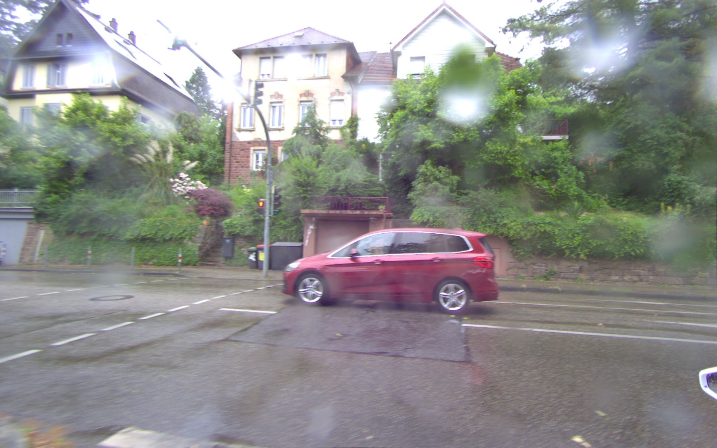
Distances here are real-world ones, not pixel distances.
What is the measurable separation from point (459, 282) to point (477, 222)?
7713 millimetres

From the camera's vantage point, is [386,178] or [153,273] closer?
[153,273]

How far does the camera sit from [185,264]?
1691cm

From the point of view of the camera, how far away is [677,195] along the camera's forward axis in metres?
15.9

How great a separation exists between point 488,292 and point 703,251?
11.4m

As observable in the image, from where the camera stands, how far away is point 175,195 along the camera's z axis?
2025cm

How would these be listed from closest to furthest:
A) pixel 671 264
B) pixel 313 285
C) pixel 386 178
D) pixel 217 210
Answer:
pixel 313 285, pixel 671 264, pixel 217 210, pixel 386 178

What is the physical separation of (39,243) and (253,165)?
12.1 m

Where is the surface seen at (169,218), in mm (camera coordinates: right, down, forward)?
(-9047, -388, 17366)

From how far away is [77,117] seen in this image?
1807 cm

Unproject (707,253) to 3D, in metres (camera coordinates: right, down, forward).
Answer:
(12.11, 0.90, 12.85)

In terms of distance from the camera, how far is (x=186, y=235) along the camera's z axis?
1700 centimetres

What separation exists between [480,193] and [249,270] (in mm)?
9845

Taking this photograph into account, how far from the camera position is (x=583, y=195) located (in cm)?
1740

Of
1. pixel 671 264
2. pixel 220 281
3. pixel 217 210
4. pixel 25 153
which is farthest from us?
pixel 25 153

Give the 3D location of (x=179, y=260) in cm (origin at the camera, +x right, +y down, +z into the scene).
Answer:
(-836, 148, 1695)

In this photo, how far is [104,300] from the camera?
17204mm

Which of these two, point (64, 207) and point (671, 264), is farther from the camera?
point (64, 207)

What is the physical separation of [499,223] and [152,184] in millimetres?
17714

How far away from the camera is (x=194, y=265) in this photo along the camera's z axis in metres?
16.8

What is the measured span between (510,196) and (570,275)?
4.35 m

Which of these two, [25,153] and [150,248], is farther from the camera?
[25,153]

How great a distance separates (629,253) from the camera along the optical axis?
1326 cm
